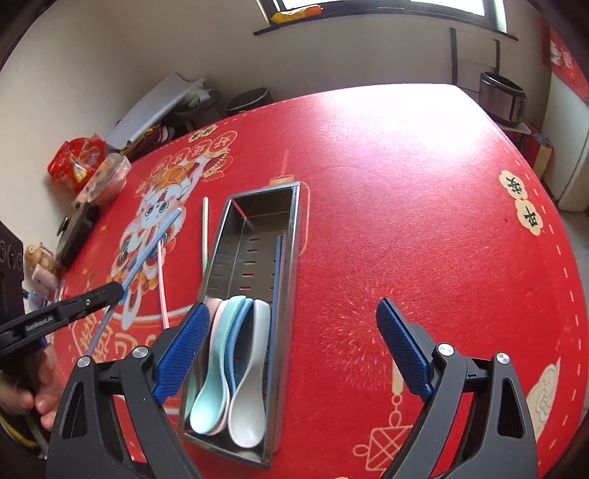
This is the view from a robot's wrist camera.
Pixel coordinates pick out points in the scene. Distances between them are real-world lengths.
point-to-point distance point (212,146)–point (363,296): 45.9 centimetres.
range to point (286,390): 17.7 centimetres.
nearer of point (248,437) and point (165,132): Point (248,437).
